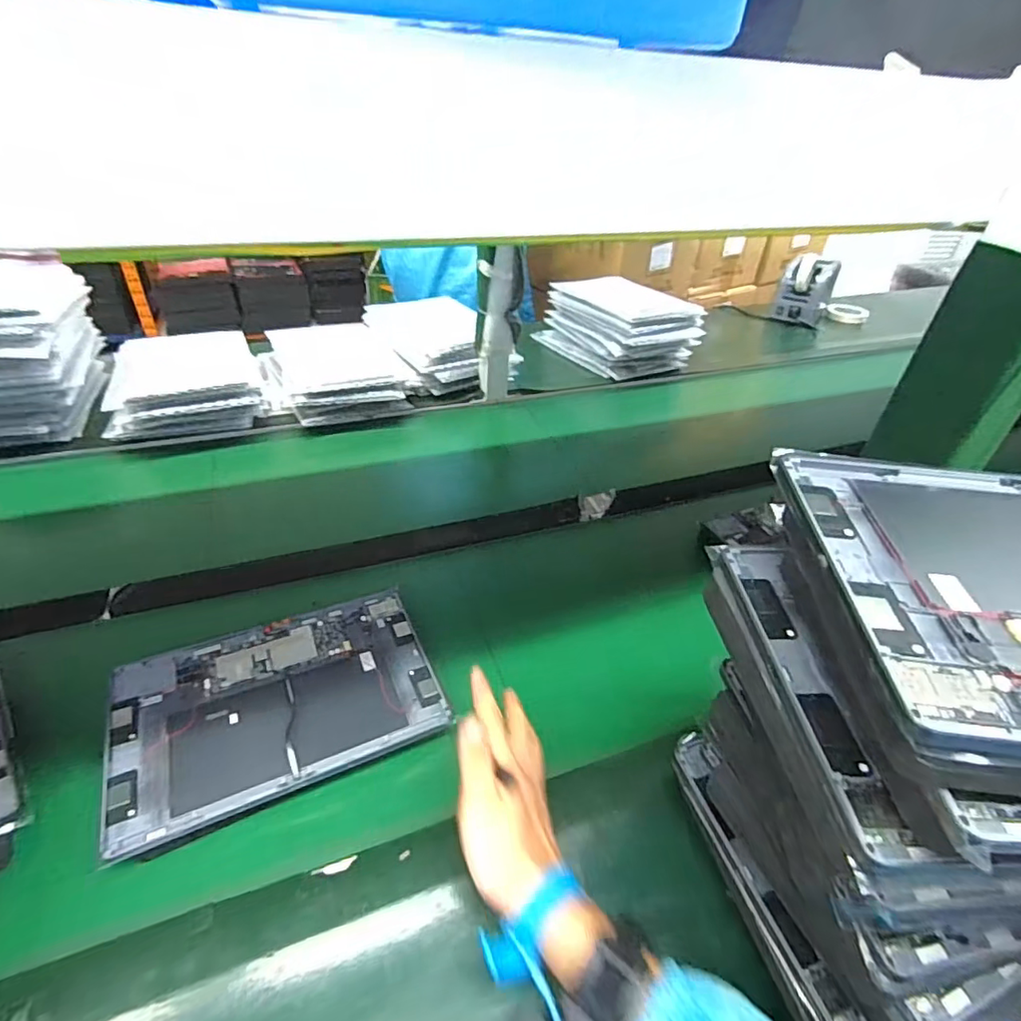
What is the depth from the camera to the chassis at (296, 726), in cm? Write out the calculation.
Edges: (99, 839), (444, 693)
Actual size parallel to the image plane ≈ 32.6 cm
Size in pixels = √((444 - 99)² + (839 - 693)²) = 375 px
Focal length ≈ 550 px
Depth = focal length · actual size / size in pixels = 550 · 32.6 / 375 = 47.8 cm
